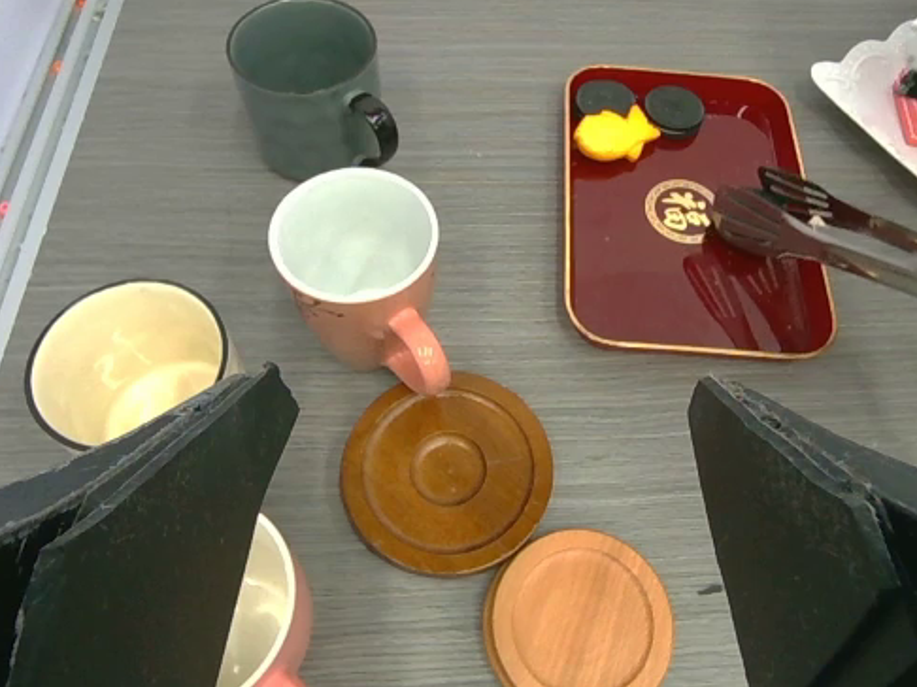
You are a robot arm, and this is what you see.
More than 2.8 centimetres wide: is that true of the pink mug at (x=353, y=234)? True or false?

true

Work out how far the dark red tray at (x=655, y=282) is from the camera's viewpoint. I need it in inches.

around 18.7 inches

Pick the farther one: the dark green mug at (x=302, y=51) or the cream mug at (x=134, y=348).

the dark green mug

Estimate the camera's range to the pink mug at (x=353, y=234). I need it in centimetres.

around 40.8 centimetres

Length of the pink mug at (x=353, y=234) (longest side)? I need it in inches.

around 4.3 inches

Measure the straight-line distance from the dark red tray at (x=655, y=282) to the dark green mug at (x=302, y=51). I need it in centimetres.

around 27.8 centimetres

